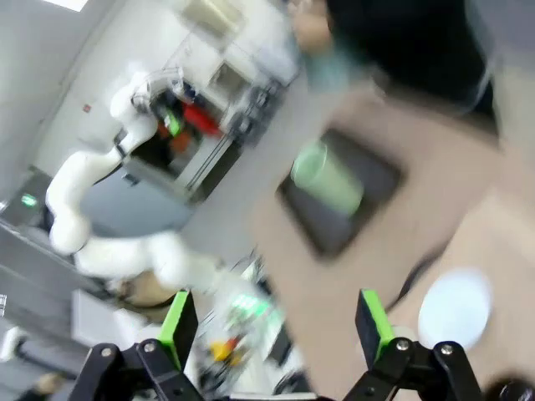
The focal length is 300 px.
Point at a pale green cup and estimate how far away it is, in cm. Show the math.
Pixel: (329, 188)
Endpoints: (297, 156), (361, 199)
Size in the image = √((361 - 297)² + (199 - 156)²) = 77 px
True size ≈ 18.1 cm
Distance = focal length × true size / size in the image = 300 × 18.1 / 77 = 70.5 cm
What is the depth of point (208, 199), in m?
4.023
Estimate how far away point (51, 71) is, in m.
2.583
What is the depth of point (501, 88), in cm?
133.8
